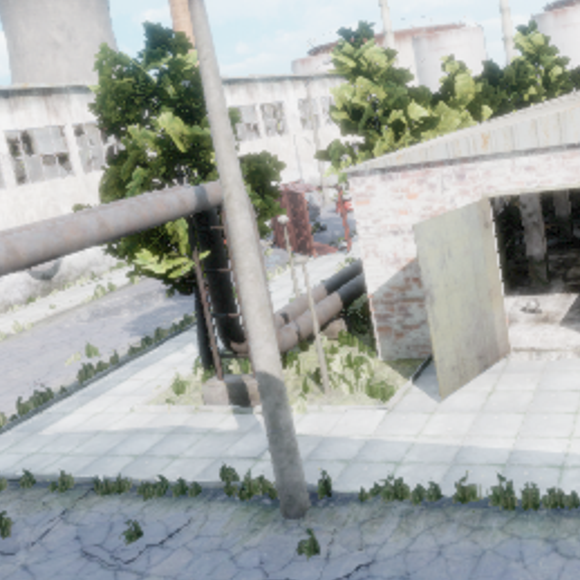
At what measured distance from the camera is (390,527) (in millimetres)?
11678

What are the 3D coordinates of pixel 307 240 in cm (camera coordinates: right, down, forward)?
(102, -241, 3405)

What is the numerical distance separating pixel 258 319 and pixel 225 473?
3776 mm

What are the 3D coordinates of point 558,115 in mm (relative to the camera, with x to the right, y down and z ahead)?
(5880, -3815, 14602)

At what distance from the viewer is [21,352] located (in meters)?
27.7

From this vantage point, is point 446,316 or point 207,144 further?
point 207,144

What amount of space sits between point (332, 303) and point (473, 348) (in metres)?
5.61

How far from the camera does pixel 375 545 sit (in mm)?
11344

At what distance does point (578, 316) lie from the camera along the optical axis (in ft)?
60.2

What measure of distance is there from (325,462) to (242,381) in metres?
4.15

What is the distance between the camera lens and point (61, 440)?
18.6 m

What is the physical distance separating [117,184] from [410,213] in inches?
289

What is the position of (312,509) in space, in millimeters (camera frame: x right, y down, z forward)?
(493, 3600, 12699)

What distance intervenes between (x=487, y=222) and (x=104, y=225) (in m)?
8.24

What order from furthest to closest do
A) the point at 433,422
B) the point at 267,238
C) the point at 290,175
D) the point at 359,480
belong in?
the point at 290,175, the point at 267,238, the point at 433,422, the point at 359,480

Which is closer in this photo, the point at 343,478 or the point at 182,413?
the point at 343,478

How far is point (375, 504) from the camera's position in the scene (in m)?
12.4

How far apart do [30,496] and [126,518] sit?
114 inches

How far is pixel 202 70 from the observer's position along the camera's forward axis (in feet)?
36.3

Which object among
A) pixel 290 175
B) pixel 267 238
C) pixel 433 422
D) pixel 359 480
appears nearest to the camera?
pixel 359 480

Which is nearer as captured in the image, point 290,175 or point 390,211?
point 390,211

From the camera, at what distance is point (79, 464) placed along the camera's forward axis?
669 inches

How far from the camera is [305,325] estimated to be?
1936 cm
